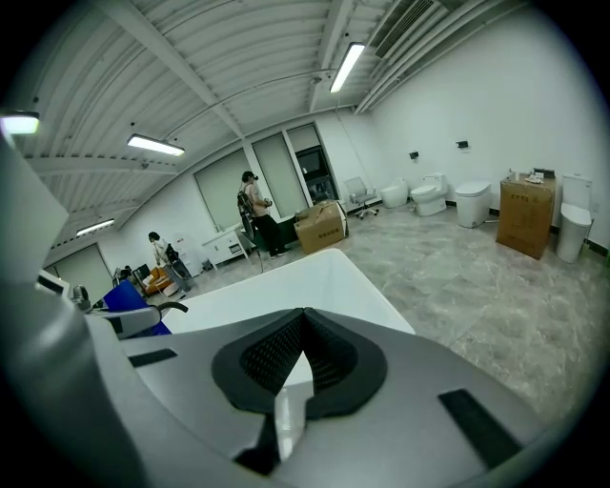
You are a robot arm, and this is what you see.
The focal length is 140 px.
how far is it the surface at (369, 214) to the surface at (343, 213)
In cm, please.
Approx. 123.6 centimeters.

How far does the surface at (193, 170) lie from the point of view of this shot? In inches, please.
Approx. 116.9 inches.

